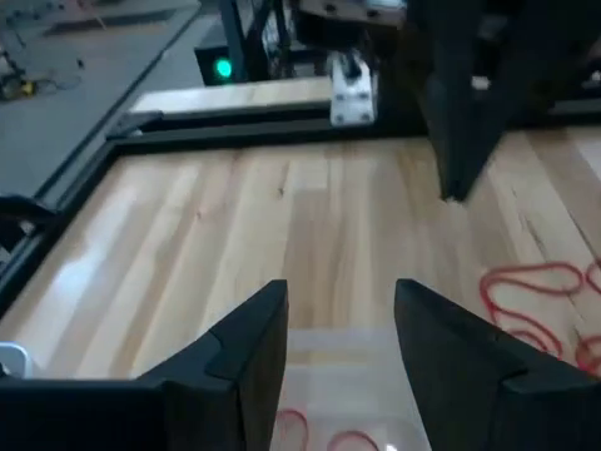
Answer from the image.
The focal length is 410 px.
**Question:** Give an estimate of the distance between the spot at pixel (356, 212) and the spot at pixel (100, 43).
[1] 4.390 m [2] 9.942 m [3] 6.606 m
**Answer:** [1]

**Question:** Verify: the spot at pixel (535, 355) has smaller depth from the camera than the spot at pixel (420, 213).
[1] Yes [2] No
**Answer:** [1]

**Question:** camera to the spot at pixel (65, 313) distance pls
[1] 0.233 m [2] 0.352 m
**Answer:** [2]

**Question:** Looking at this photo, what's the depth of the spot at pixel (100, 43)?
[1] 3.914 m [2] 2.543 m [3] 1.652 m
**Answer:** [1]

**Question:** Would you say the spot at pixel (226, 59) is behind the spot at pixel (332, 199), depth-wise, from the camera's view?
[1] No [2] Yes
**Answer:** [2]

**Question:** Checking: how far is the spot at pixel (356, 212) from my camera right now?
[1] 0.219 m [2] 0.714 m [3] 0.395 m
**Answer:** [3]

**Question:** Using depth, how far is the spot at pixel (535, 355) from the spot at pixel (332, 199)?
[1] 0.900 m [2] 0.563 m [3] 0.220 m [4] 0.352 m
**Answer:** [4]

